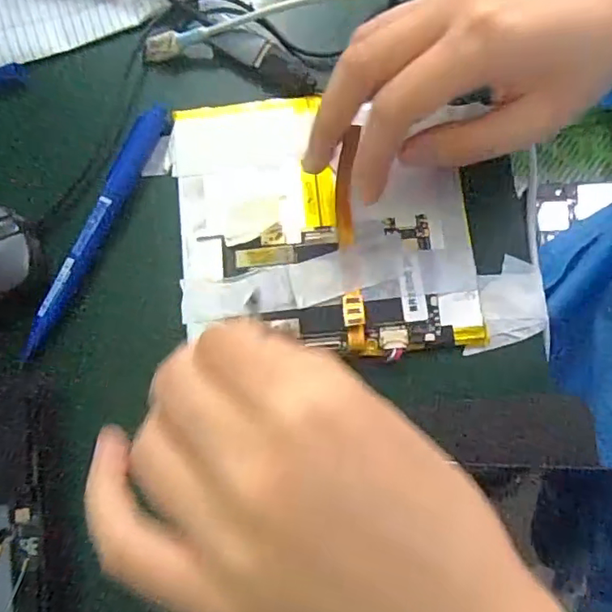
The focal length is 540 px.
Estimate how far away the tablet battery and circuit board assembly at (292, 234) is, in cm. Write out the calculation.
Edge pixels: (180, 230), (470, 232)
True size across the view ≈ 13.1 cm
Size in the image = √((470 − 180)² + (232 − 230)²) = 290 px
Distance = focal length × true size / size in the image = 540 × 13.1 / 290 = 24.4 cm
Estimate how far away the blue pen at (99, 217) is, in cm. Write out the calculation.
Edge pixels: (163, 108), (24, 356)
True size across the view ≈ 13.2 cm
Size in the image = √((163 − 24)² + (356 − 108)²) = 284 px
Distance = focal length × true size / size in the image = 540 × 13.2 / 284 = 25.1 cm
